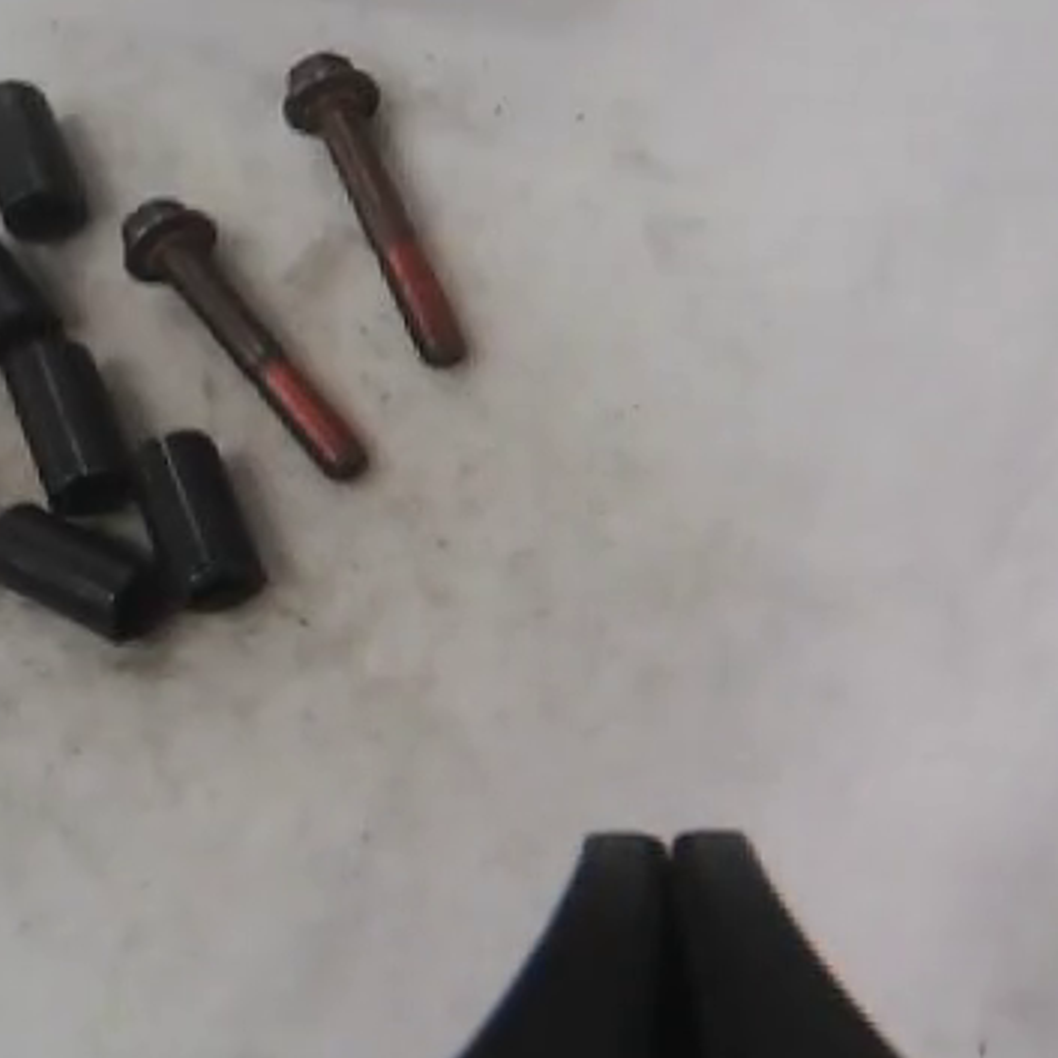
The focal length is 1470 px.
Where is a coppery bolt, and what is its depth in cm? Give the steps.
Position in the image: (328, 94)
Endpoints: (306, 58), (463, 334)
Apparent size = √((463 − 306)² + (334 − 58)²) = 318 px
Actual size ≈ 6.8 cm
Distance = focal length × actual size ÷ apparent size = 1470 × 6.8 ÷ 318 = 31.4 cm
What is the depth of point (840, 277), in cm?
28.6
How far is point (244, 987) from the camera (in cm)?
27.1
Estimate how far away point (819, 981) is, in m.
0.092
